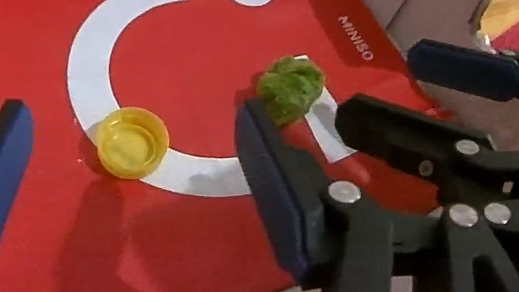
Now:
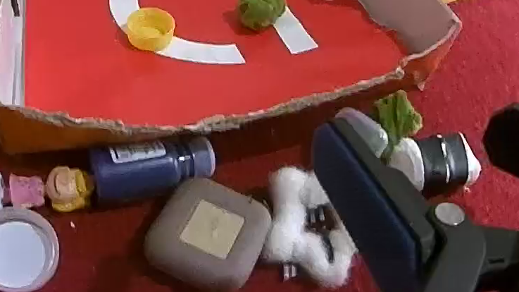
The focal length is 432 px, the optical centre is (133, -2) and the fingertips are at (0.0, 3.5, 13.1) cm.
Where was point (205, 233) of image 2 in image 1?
out of view
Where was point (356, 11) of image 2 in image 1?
[402, 76]
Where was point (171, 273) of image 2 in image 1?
out of view
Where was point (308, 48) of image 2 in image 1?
[350, 151]
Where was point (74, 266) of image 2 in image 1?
out of view
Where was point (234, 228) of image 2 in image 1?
out of view
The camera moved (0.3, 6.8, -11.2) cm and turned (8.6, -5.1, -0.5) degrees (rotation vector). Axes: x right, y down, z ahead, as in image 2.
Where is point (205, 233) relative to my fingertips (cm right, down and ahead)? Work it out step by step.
Same point in image 1: out of view, so can't triangulate
Depth by eye ≈ 16.4 cm
Right of the camera ≈ 3.1 cm
Down from the camera ≈ 10.0 cm
Offset = (right, down, depth) − fingertips = (3.1, 10.0, 16.4) − (0.0, 3.5, 13.1) = (3.1, 6.5, 3.3) cm
Would closing now pinch that exact spot? no
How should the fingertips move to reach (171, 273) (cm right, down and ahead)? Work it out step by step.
Same point in image 1: out of view, so can't triangulate
Depth by eye ≈ 15.6 cm
Right of the camera ≈ 1.6 cm
Down from the camera ≈ 11.6 cm
Offset = (right, down, depth) − fingertips = (1.6, 11.6, 15.6) − (0.0, 3.5, 13.1) = (1.6, 8.1, 2.5) cm
Would closing now pinch that exact spot? no
